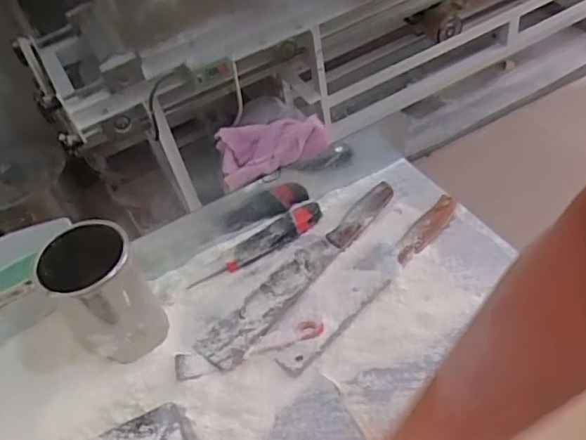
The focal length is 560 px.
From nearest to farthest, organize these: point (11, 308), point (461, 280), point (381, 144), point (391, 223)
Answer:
1. point (11, 308)
2. point (461, 280)
3. point (391, 223)
4. point (381, 144)

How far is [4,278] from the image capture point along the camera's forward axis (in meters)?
0.695

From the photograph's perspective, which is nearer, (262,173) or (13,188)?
(262,173)

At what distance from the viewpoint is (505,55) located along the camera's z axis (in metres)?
2.305

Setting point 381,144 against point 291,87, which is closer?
point 381,144

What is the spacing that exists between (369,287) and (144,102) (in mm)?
927

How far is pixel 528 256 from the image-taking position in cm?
36.9

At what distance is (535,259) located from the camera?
36.4cm

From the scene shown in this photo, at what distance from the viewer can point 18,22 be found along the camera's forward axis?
1.546 metres

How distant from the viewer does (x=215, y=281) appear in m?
0.701

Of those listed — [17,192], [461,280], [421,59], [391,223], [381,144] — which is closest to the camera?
[461,280]

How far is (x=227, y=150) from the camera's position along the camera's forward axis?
0.683 m

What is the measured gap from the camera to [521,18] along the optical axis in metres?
2.193

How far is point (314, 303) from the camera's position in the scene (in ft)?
2.157

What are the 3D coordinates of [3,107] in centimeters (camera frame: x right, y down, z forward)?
(-90.8, -35.1, 176.8)

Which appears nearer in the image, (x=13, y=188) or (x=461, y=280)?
(x=461, y=280)

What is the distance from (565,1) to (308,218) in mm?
2166

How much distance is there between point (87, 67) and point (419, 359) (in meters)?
1.266

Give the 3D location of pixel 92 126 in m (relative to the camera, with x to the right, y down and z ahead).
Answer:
(-0.483, -0.226, 1.359)

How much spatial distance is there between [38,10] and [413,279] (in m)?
1.333

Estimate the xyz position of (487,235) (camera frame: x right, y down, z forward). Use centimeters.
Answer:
(24.0, 1.9, 69.6)

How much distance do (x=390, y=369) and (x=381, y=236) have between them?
18.2 cm

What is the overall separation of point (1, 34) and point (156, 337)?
52.36 inches
